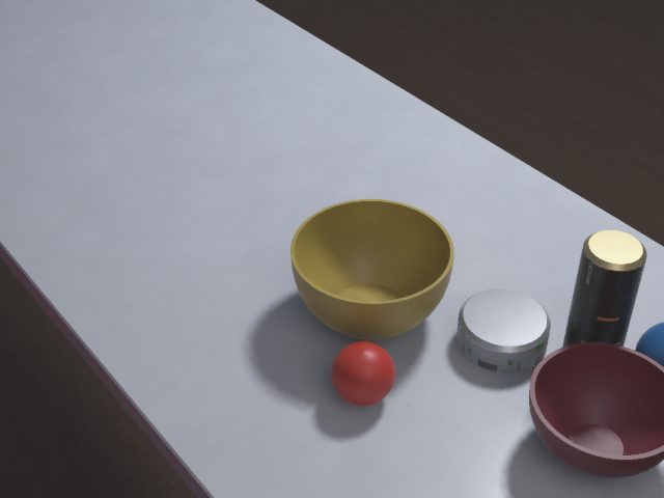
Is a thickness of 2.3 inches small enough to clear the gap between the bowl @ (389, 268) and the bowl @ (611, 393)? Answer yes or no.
yes

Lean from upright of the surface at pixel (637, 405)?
38 deg

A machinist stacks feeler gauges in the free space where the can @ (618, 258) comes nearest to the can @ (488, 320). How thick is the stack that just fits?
0.6 inches

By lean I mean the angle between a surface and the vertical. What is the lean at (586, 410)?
51 deg

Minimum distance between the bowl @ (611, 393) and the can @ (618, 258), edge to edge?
0.7 inches

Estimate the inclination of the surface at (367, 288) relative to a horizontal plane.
1 deg

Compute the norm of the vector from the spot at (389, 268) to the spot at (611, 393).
10.0 inches

